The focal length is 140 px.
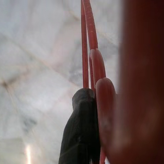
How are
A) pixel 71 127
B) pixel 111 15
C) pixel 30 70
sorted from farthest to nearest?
pixel 30 70
pixel 111 15
pixel 71 127

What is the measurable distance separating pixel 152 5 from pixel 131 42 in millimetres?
48

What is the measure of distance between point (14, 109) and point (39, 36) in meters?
0.419

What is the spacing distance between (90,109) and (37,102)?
0.705 metres

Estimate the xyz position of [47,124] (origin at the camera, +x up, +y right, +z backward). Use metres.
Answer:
(-0.227, -0.181, -0.745)

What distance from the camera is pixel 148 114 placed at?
8.8cm

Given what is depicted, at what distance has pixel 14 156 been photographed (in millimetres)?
861

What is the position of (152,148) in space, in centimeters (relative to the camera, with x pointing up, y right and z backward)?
(-3.8, 4.0, -7.7)

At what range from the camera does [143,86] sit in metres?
0.108

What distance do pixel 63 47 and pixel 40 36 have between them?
114 millimetres

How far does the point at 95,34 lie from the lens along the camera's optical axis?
5.05 inches

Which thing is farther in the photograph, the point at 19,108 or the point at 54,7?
the point at 19,108

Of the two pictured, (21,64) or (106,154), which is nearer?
(106,154)

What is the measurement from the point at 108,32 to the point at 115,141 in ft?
1.861

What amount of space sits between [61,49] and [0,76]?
0.391 metres

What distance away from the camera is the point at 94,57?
11.1cm

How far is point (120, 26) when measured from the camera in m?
0.562

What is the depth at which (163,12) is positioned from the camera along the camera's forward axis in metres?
0.146

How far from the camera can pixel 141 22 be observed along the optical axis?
167 mm

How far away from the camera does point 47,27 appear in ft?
2.039

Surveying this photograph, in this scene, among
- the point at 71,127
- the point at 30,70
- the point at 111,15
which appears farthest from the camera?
the point at 30,70

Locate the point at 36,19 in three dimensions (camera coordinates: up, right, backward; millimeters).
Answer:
(277, -204, -625)

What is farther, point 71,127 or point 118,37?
point 118,37
